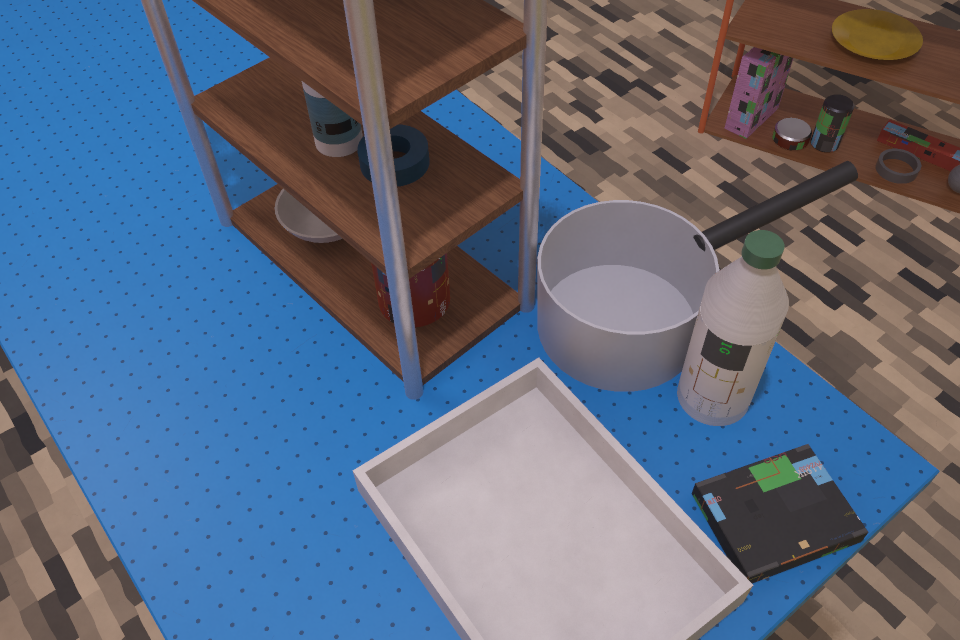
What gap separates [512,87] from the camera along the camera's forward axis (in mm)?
2254

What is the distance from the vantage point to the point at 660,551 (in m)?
0.747

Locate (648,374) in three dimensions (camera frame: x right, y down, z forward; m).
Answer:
(0.160, 0.052, 0.831)

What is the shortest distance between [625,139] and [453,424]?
1.470m

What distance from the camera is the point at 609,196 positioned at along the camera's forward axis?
1.999 m

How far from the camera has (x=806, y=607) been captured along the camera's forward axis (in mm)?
1406

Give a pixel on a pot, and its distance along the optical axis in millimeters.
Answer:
[640,283], 932 millimeters

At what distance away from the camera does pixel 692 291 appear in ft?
2.943

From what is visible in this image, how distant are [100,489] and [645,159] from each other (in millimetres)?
1566

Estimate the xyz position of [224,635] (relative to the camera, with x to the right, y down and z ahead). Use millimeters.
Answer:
(-208, 257, 714)

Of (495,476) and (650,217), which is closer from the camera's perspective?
(495,476)

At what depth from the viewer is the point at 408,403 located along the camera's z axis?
849mm

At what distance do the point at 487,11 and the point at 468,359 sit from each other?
34.4 centimetres

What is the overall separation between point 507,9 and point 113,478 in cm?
199.9

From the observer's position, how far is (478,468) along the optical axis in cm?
80.0

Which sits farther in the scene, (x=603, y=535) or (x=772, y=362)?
(x=772, y=362)

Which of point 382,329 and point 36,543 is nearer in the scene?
point 382,329

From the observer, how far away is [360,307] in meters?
0.910

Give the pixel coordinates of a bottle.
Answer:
(734,333)
